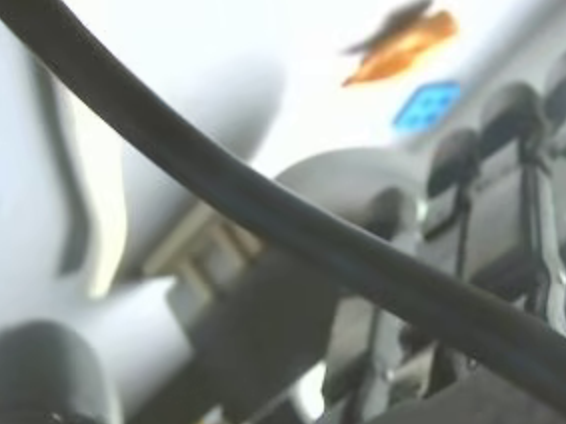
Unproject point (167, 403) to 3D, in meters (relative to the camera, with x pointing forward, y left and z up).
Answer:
(0.829, 0.146, -0.242)

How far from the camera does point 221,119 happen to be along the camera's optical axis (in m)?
0.386

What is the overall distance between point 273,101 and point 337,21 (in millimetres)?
63

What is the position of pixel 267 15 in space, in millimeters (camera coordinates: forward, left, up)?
(329, 7, 95)

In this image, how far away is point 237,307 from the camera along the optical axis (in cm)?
46.4

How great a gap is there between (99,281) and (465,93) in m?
0.310

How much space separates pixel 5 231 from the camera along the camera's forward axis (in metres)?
0.376

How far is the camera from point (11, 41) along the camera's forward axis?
0.271 m

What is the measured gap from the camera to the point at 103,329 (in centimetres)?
55.9

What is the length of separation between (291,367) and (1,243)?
0.191 m

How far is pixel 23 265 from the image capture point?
416 millimetres

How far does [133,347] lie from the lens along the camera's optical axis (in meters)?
0.638

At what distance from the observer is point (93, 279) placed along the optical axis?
43.4cm

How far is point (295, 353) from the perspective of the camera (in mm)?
437

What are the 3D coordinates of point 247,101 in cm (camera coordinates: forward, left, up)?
(38.2, 1.9, 6.2)
